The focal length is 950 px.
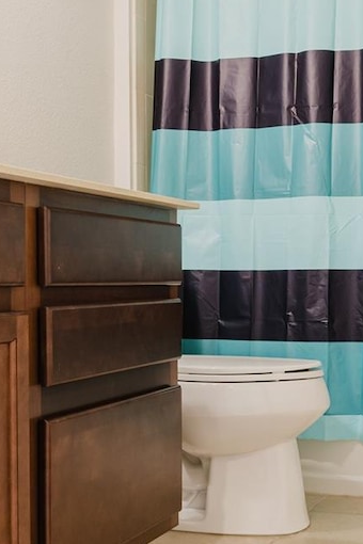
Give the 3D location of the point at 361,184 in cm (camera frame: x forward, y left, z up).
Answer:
(272, -51, 25)

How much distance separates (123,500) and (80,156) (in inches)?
47.3

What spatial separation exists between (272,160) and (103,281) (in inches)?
48.4

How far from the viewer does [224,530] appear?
2.40 metres

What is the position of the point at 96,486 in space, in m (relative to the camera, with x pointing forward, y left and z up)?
(1.66, 0.15, -0.38)

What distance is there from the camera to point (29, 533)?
147 cm

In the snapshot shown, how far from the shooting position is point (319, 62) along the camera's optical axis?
2.76 metres

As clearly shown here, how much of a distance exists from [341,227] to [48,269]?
4.59ft

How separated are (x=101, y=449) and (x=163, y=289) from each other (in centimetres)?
42

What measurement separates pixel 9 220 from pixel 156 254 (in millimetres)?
523

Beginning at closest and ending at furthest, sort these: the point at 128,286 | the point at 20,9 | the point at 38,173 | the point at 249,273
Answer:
the point at 38,173
the point at 128,286
the point at 20,9
the point at 249,273

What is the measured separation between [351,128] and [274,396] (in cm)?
86

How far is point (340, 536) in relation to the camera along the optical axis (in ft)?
7.82

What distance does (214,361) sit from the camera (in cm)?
255

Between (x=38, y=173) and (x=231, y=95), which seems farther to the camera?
(x=231, y=95)

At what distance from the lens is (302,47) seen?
9.14 ft

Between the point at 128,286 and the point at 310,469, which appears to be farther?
the point at 310,469

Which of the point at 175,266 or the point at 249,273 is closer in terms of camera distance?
the point at 175,266

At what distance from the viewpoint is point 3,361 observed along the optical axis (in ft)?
4.66

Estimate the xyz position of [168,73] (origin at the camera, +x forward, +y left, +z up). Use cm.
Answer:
(288, 4, 59)

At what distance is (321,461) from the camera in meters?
2.88

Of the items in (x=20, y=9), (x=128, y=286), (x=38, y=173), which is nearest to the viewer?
(x=38, y=173)

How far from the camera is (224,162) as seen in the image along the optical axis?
2843 mm
